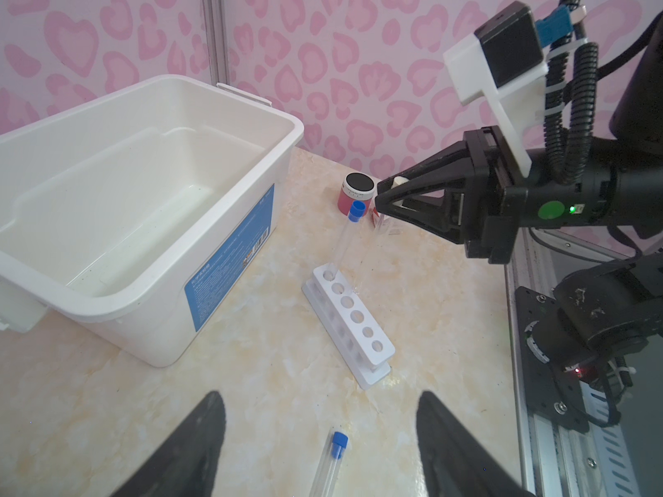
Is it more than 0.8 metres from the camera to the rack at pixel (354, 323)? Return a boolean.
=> False
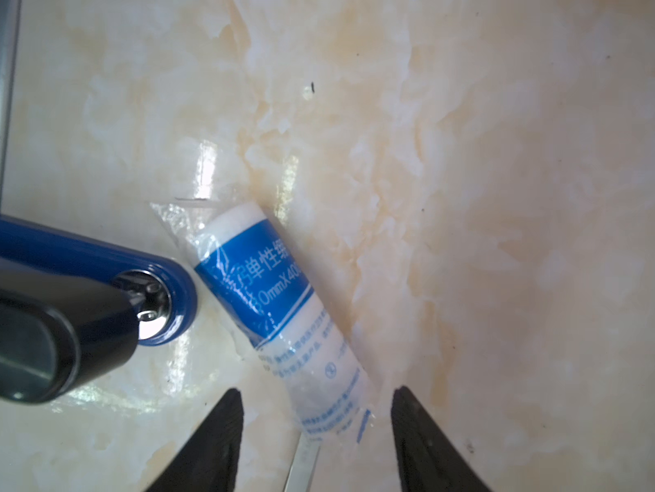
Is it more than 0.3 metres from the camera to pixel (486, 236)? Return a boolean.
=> False
